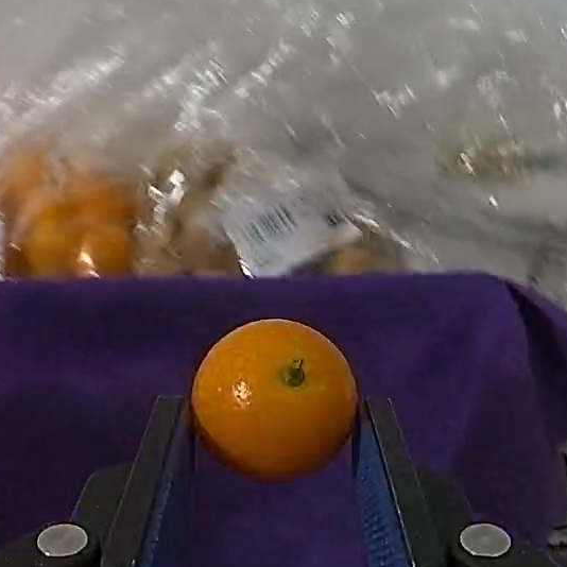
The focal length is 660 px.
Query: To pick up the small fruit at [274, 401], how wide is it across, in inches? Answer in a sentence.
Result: The small fruit at [274, 401] measures 1.1 in across.
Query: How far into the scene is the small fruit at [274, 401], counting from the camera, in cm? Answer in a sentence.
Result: The estimated depth of the small fruit at [274, 401] from the camera is 10.8 cm.
